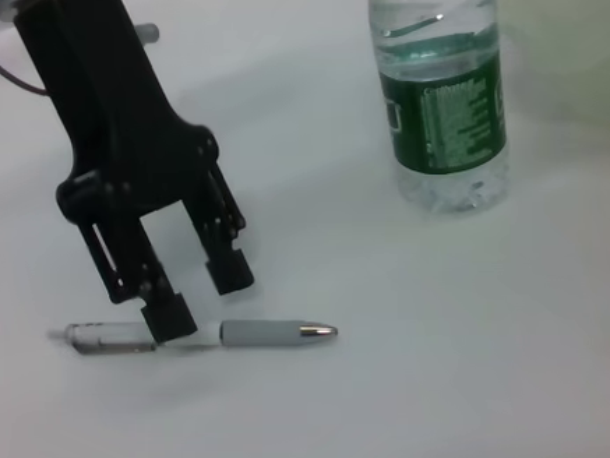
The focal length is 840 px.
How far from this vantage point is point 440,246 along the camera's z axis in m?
0.42

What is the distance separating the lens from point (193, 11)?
29.62 inches

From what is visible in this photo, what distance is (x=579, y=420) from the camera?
326mm

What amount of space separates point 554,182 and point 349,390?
0.553 feet

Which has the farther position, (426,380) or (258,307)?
(258,307)

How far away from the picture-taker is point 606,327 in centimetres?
36.0

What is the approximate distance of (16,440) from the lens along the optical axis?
15.16 inches

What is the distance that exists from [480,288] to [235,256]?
0.12 m

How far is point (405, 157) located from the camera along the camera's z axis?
0.43 meters

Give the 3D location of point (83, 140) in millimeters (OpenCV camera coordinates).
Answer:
(-91, -36, 350)

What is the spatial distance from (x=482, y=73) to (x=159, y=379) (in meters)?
0.21

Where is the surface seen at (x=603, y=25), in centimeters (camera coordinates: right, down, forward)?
(19.2, -13.0, 54.2)

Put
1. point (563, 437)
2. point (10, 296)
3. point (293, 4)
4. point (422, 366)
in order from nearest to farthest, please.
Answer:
1. point (563, 437)
2. point (422, 366)
3. point (10, 296)
4. point (293, 4)

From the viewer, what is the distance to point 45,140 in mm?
615

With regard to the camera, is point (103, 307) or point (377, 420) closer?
point (377, 420)

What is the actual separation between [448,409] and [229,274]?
0.12 m

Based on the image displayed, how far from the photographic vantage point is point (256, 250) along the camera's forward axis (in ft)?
1.50

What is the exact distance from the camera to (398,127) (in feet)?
1.38

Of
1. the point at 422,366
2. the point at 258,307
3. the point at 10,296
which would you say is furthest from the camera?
the point at 10,296

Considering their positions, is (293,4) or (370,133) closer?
(370,133)

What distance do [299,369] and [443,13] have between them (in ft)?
0.56

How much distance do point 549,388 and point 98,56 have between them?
8.91 inches

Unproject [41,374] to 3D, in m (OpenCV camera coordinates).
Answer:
(-0.128, 0.071, 0.416)
